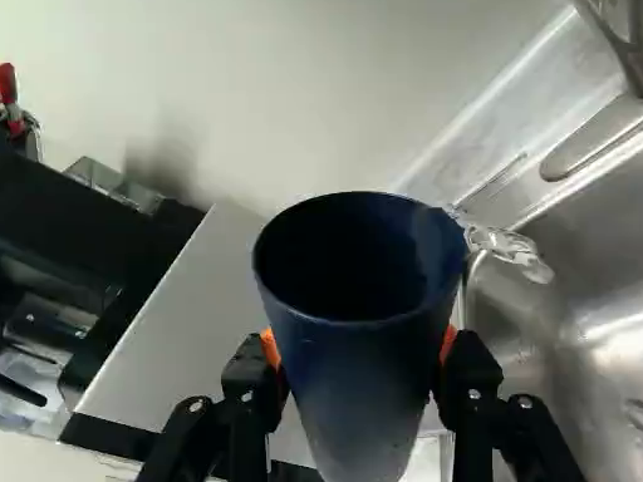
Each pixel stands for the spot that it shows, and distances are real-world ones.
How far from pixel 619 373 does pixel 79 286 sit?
68.7 cm

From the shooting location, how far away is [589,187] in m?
0.28

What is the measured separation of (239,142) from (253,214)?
11.9 cm

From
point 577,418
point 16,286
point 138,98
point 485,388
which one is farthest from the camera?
point 138,98

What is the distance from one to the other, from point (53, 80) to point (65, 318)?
0.38m

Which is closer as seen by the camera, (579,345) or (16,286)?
(579,345)

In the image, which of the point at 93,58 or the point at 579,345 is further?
the point at 93,58

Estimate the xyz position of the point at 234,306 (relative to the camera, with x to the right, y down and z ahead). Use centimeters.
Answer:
(-12.2, 9.4, 43.4)

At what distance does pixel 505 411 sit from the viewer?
0.11 meters

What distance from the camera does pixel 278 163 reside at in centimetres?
54.6

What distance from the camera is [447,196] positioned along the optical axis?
0.47 metres

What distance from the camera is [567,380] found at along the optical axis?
339 mm

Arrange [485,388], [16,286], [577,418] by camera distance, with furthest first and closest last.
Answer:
[16,286] > [577,418] > [485,388]

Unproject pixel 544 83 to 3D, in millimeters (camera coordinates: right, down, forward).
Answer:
(267, -190, 342)

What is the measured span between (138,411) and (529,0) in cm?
60.8

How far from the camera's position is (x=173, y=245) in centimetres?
48.2

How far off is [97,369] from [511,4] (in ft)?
2.02

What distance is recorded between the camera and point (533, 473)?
8.9 centimetres

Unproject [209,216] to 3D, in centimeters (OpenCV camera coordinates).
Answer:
(-17.4, -3.7, 50.1)

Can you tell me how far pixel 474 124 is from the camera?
1.300ft

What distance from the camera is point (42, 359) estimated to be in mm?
498

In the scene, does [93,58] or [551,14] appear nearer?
[551,14]

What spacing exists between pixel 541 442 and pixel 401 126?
1.429 feet
